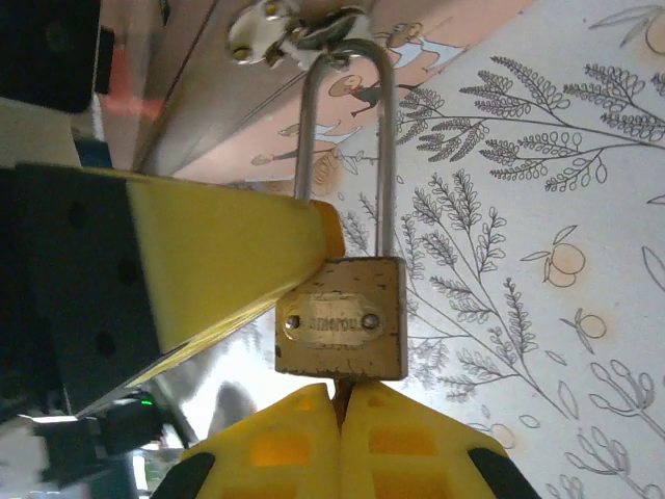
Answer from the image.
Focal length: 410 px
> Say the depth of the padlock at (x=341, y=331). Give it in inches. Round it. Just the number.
3
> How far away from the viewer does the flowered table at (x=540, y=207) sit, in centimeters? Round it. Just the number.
12
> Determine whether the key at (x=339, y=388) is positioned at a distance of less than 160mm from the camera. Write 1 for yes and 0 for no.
1
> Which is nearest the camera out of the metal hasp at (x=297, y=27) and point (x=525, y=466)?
metal hasp at (x=297, y=27)
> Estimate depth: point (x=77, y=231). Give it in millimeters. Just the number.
85
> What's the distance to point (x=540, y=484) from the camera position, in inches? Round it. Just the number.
5
